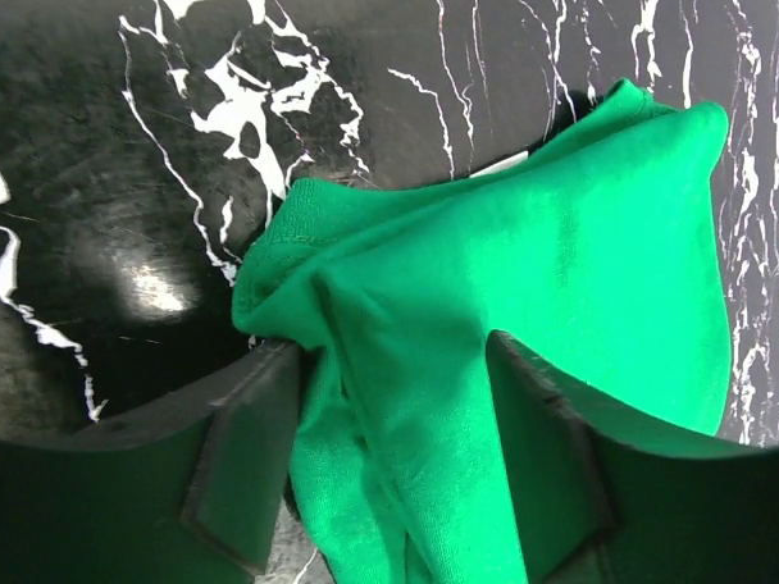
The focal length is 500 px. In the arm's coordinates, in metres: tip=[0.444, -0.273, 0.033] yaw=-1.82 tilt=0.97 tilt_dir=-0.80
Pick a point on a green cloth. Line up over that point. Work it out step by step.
Green cloth: pixel (579, 250)
Spot straight below the gripper: (394, 346)
Error right in the image ≈ 0.068 m
Error up in the image ≈ 0.029 m
Image right, in the arm's axes = (cos(yaw), sin(yaw)) = (cos(-1.82), sin(-1.82)) = (-0.247, -0.969)
Image up, in the arm's axes = (-sin(yaw), cos(yaw)) = (0.969, -0.247)
Move = error right × image right + error up × image up = 0.068 × (-0.247, -0.969) + 0.029 × (0.969, -0.247) = (0.011, -0.073) m
New position = tip + move = (0.444, -0.273) + (0.011, -0.073) = (0.455, -0.346) m
Distance to move = √(0.011² + (-0.073)²) = 0.074 m
Already lined up (within 0.02 m)? 0.074 ≥ 0.02, so no
